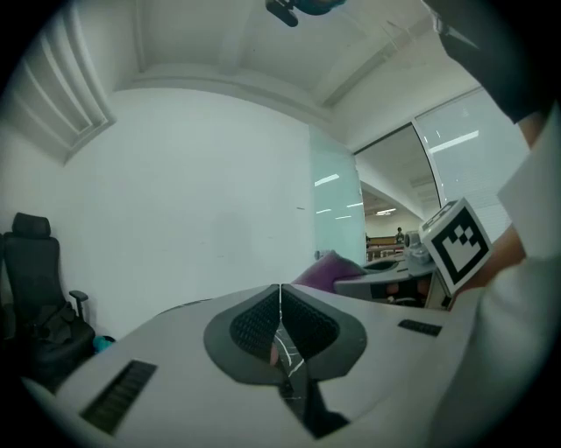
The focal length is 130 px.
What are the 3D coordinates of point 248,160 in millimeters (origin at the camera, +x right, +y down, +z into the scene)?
(-255, -501, 998)

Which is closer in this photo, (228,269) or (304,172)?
(228,269)

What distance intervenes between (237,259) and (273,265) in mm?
281

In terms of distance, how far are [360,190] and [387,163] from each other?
159.4 cm

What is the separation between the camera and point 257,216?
0.98 meters

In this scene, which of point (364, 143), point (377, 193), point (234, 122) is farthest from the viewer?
point (377, 193)

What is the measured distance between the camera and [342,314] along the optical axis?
0.06m

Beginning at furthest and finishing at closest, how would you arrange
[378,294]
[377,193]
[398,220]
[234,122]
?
[398,220], [377,193], [234,122], [378,294]

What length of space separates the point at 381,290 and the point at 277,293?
0.372 ft

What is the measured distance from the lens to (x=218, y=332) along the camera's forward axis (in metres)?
0.05

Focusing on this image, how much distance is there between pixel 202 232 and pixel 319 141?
1482mm

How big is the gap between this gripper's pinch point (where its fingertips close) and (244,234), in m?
0.85

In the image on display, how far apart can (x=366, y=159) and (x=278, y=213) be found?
7.369 feet

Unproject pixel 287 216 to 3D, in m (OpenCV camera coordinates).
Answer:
(0.066, -0.047, 1.087)

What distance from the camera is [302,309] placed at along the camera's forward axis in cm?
7.7

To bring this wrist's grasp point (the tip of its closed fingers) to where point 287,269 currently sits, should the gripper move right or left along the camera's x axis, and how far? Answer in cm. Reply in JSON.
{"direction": "right", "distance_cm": 5.5}

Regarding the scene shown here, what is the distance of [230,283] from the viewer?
822mm

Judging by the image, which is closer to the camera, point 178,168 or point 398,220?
point 178,168

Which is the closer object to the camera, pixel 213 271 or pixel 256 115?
pixel 213 271

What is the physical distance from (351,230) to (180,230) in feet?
5.08

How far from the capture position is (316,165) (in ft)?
4.14

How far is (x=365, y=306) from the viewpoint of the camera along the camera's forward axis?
6.3 centimetres

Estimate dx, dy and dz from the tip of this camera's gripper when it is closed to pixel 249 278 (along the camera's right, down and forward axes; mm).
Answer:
(-225, 349, 771)

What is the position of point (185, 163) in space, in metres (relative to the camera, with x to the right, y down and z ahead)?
(-0.680, -0.426, 0.785)

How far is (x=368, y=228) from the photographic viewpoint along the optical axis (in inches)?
166.78

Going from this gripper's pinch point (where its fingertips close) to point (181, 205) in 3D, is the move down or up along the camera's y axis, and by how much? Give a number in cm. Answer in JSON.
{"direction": "up", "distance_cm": 16.7}

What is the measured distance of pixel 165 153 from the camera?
717 mm
